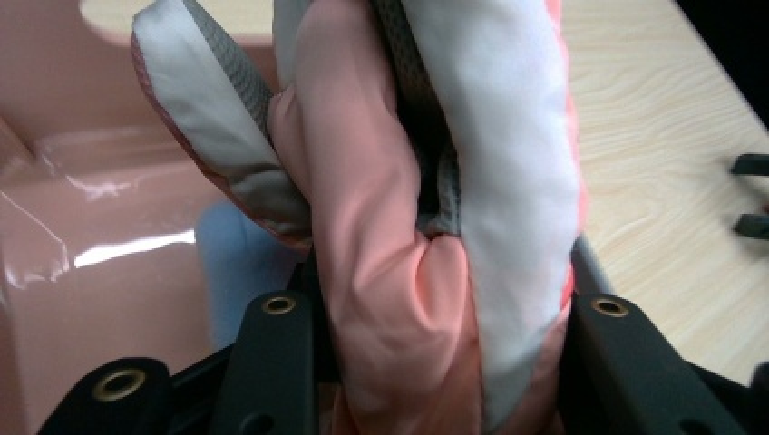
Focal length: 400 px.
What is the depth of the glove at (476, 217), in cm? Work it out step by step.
Actual size ≈ 4.6 cm
Edges: (312, 217), (581, 217)
Size in the image = 581 − 312 = 269 px
Distance from the camera = focal length × actual size ÷ size in the image = 400 × 4.6 ÷ 269 = 6.8 cm
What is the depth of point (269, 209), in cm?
9.0
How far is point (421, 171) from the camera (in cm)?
7.5
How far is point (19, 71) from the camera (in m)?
0.139
